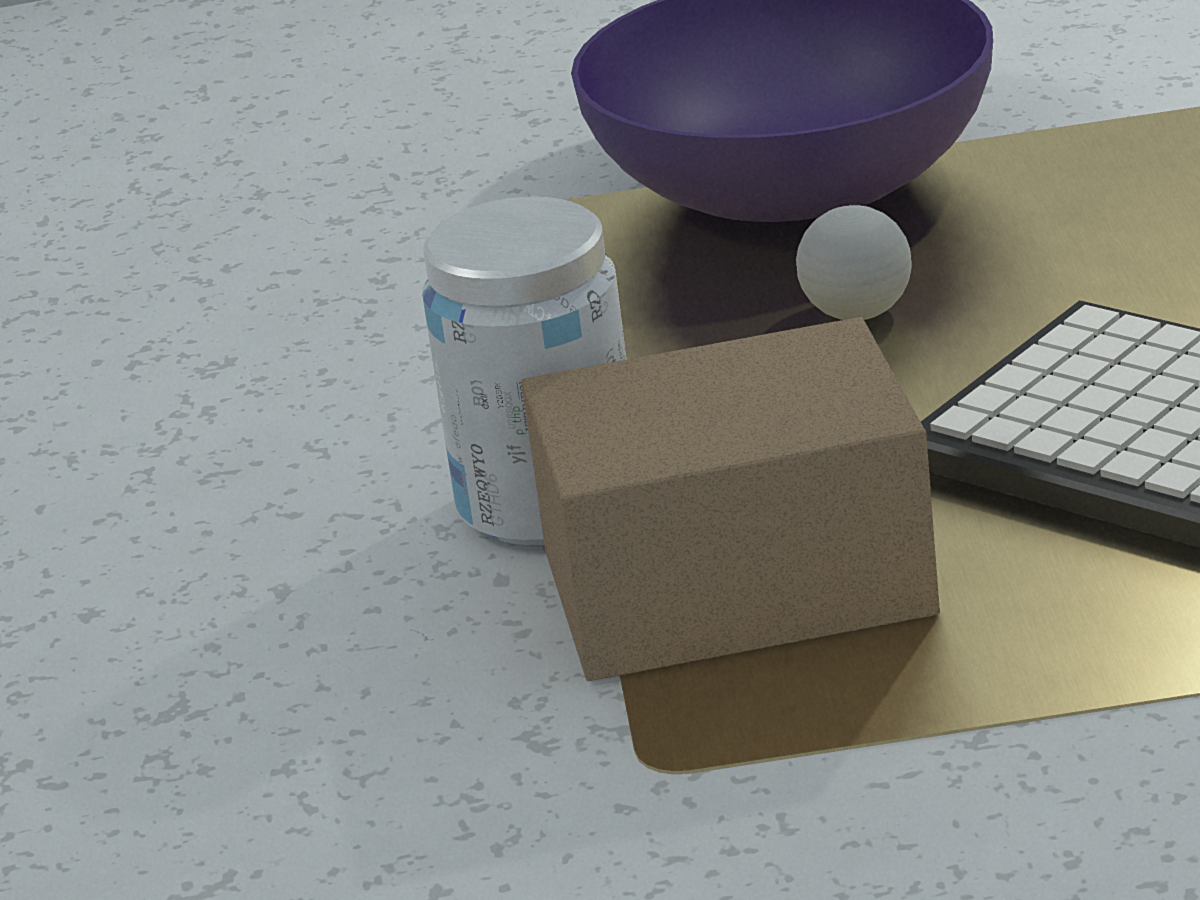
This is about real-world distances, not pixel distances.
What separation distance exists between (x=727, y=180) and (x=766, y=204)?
0.90 inches

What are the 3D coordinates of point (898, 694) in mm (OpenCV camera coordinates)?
(103, 84, 1166)

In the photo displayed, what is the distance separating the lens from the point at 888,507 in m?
1.182

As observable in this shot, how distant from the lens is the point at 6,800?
117.4 centimetres

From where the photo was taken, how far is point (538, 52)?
1720mm

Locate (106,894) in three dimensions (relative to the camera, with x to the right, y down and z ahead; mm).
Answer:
(-163, 147, 1118)

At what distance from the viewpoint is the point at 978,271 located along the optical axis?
1.443m

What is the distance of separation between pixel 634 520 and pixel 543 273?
111 mm

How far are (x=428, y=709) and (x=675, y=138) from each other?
1.150ft

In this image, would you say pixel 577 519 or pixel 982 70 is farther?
pixel 982 70

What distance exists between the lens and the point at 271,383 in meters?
1.430

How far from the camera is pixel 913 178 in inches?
58.70

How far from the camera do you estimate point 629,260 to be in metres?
1.492

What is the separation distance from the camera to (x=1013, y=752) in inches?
44.48

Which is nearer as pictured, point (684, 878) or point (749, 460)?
point (684, 878)

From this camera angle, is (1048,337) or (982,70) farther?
(982,70)

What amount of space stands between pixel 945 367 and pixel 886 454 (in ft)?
0.673
